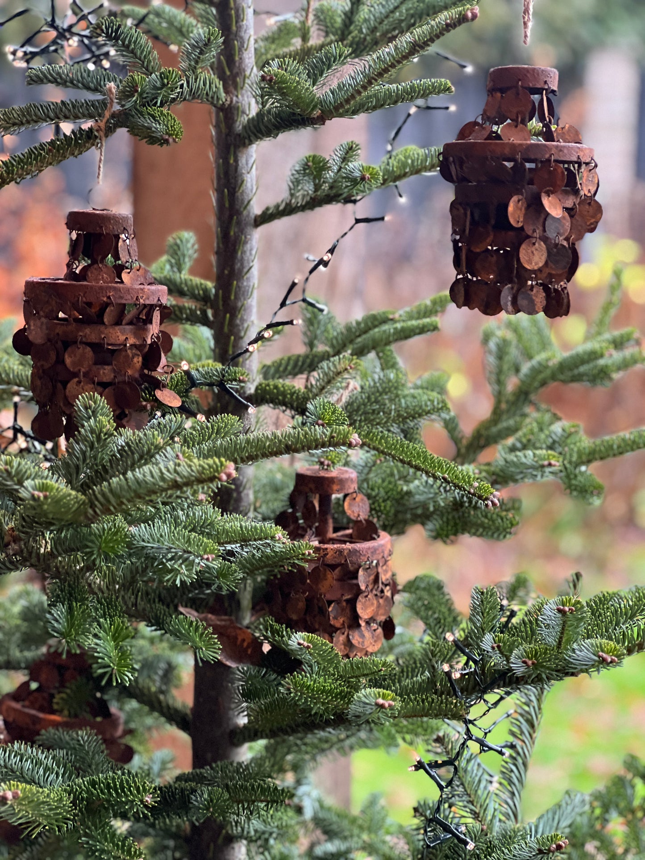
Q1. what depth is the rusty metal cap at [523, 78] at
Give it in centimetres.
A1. 84.9cm

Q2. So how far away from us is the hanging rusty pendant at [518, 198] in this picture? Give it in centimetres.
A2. 83.5cm

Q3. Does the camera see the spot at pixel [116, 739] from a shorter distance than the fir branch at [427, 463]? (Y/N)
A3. N

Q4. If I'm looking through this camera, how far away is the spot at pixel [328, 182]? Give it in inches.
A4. 36.8in

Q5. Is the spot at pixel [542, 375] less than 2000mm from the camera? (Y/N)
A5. Y

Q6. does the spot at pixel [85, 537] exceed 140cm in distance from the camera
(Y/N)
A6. N

